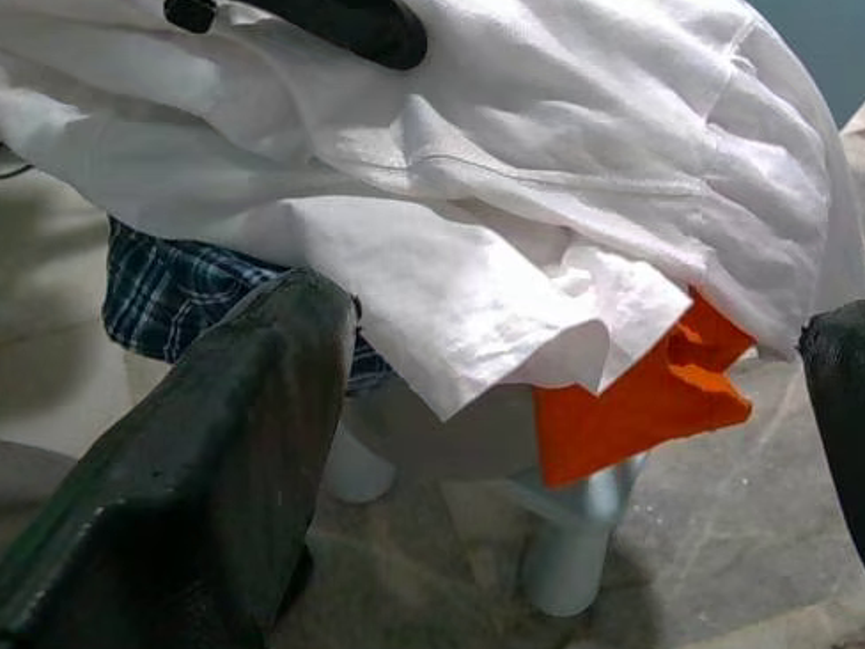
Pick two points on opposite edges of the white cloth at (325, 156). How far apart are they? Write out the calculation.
True span ≈ 32.0 cm
Edge pixels: (23, 156), (842, 156)
Span in pixels = 842 − 23 = 819 px
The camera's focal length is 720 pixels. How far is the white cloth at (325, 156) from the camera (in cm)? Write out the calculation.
Distance = focal length × true span ÷ span in pixels = 720 × 32.0 ÷ 819 = 28.1 cm
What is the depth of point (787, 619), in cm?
76.9
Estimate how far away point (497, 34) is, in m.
0.271
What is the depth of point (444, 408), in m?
0.241
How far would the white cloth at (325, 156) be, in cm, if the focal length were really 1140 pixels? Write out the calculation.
Distance = focal length × true span ÷ span in pixels = 1140 × 32.0 ÷ 819 = 44.5 cm
